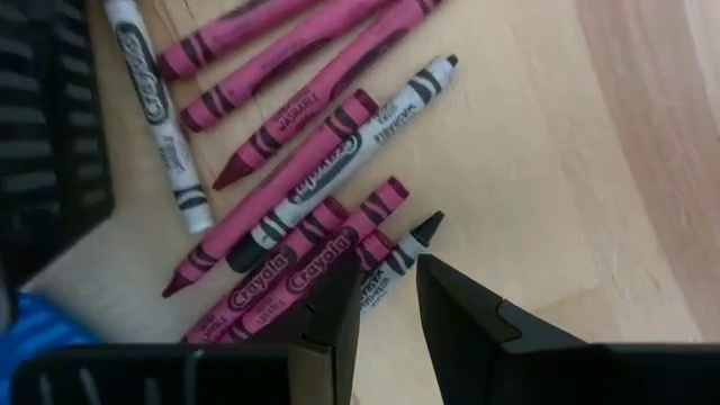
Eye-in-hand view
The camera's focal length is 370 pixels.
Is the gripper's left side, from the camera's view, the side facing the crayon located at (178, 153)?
Yes.
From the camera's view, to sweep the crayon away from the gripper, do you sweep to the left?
Yes.
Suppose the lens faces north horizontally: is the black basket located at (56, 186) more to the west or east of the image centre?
West.
